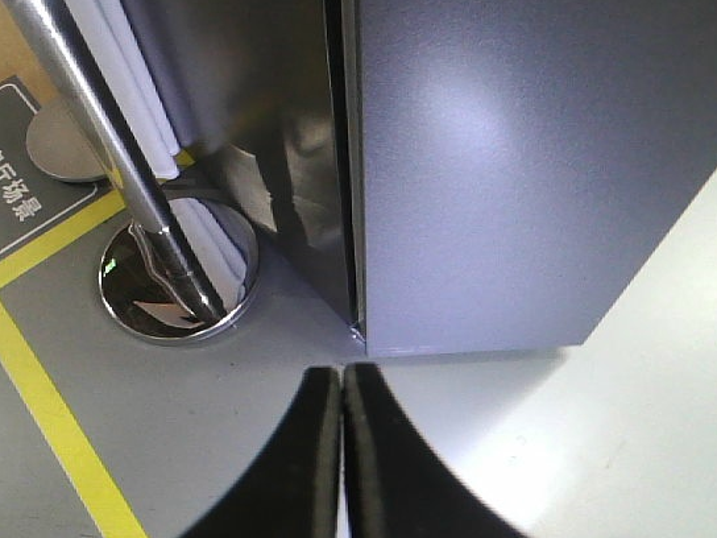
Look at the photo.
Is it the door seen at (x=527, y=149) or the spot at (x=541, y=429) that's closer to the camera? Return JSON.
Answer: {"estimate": "door seen at (x=527, y=149)"}
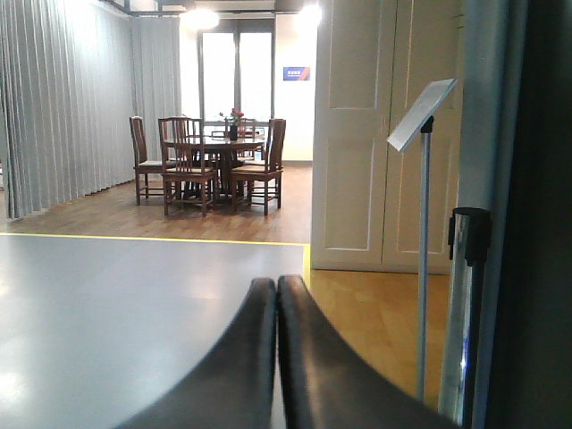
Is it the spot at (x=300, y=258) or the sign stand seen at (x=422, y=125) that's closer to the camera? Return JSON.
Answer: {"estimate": "sign stand seen at (x=422, y=125)"}
